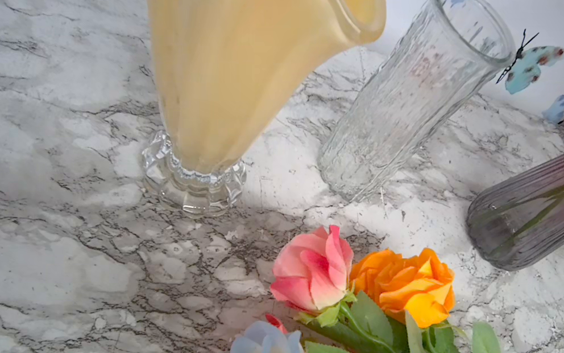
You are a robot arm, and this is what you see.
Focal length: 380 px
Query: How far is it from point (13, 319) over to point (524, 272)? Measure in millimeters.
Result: 526
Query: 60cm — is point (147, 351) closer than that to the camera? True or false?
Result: True.
